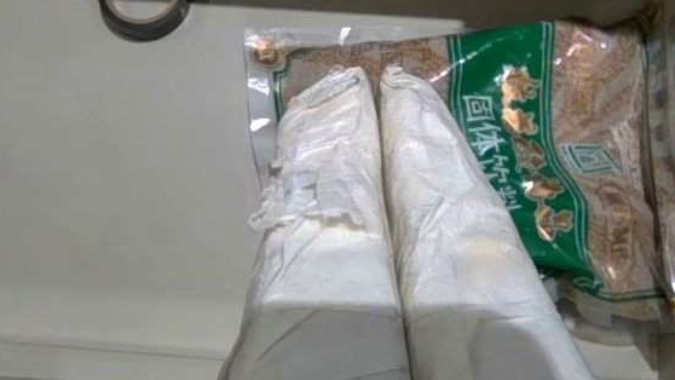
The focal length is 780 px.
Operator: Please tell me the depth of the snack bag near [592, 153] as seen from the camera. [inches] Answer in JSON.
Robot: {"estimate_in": 19.2}
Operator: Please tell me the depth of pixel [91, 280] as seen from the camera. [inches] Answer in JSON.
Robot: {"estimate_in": 19.6}
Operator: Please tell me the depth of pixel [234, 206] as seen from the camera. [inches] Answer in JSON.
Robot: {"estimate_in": 20.1}
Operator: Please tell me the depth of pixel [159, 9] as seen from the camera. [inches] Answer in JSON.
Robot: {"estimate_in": 20.8}
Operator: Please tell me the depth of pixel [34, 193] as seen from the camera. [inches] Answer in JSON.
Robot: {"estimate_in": 20.0}
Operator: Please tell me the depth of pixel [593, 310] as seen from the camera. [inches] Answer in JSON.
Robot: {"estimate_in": 18.2}
